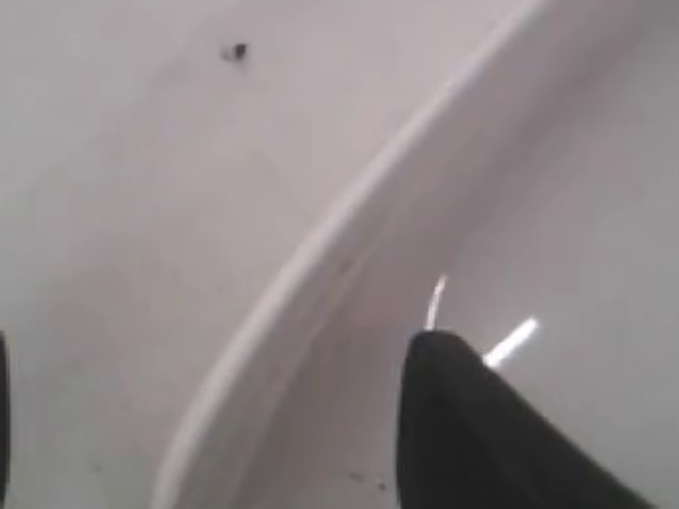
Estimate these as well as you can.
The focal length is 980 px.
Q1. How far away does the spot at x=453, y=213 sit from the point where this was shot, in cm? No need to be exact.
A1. 18cm

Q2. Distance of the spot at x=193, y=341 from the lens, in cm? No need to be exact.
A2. 16cm

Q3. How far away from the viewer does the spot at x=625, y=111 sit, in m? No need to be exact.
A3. 0.18m

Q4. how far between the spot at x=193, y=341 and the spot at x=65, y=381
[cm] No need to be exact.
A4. 2cm

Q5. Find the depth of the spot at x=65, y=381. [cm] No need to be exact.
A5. 15cm

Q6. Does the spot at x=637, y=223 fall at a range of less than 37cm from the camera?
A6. Yes

